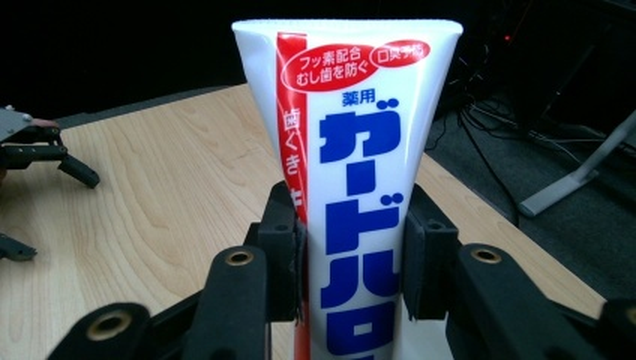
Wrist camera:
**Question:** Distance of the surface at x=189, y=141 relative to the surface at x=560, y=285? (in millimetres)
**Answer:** 461

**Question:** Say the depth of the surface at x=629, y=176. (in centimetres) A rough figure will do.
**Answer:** 144

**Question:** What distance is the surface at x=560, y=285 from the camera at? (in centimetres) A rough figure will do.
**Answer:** 33

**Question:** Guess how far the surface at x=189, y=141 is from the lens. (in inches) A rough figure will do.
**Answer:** 17

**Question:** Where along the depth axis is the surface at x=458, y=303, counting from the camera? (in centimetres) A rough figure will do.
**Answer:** 7

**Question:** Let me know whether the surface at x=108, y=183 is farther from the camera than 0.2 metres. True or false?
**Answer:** true

